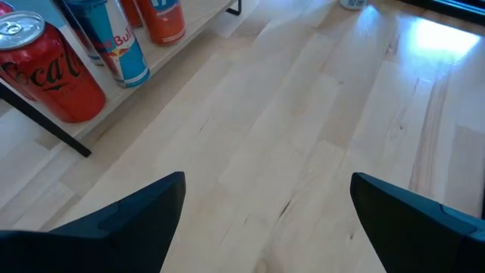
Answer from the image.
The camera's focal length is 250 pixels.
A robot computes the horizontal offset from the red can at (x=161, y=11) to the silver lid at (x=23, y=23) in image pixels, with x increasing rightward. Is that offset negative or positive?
negative
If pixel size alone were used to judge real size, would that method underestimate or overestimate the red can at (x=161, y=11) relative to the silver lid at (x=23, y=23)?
underestimate
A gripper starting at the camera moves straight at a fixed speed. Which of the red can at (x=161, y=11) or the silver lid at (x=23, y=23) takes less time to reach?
the silver lid
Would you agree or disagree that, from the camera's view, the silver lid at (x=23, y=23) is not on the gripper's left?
disagree
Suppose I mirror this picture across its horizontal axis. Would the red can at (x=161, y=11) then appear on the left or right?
left
